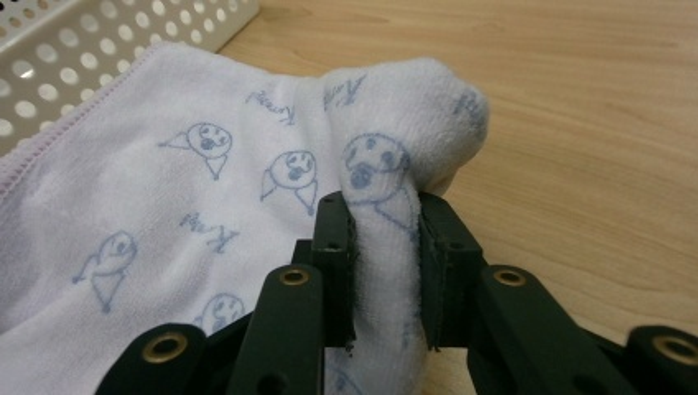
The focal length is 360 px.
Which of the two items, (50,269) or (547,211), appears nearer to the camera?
(50,269)

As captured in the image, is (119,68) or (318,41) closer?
(119,68)

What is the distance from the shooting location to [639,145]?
16.7cm

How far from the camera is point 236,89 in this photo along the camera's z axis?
156 mm

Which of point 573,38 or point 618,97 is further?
point 573,38

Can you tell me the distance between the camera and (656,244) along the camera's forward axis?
14.1cm

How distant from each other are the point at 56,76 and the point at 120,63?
0.125ft

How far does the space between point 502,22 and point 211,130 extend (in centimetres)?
20.8

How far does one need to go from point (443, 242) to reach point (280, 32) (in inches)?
10.76

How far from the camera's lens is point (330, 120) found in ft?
0.364

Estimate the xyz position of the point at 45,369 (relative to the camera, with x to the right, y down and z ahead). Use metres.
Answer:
(-0.083, 0.047, 0.097)

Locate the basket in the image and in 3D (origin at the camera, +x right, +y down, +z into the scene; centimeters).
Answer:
(74, 50), at (-15.8, -8.5, 20.6)

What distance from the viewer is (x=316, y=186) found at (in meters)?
0.106

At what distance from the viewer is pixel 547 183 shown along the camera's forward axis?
6.53 inches

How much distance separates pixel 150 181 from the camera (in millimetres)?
125

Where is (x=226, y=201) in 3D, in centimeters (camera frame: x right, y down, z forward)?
(-4.0, 0.2, 11.8)

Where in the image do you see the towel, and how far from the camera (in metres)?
[165,204], 0.118 metres

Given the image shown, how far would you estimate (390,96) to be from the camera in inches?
3.67

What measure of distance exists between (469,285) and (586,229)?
0.108 meters
